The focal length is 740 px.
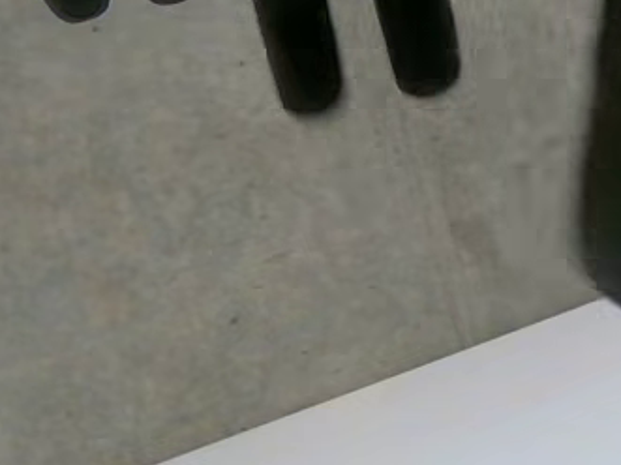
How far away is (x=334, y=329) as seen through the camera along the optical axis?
2.268ft

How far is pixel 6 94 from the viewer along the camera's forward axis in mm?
629

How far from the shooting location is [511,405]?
565mm

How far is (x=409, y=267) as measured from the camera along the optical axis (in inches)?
27.45

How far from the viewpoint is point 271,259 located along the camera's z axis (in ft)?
2.219

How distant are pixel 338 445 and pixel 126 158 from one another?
0.981ft

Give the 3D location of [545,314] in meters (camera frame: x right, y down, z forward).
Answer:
(0.236, 0.082, 0.722)

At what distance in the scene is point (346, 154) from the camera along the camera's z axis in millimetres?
678

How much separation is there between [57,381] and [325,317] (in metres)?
0.236

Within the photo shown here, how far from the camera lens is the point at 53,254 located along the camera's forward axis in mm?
646

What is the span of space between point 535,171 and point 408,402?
26.0 cm

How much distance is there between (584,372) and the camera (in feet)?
1.903

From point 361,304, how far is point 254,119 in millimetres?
197

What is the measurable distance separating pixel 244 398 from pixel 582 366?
11.79 inches

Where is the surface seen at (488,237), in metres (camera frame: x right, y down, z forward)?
(0.175, 0.005, 0.708)

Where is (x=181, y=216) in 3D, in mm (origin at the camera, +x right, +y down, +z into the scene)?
(-111, -14, 660)

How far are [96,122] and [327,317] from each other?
0.871 feet

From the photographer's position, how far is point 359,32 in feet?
2.197
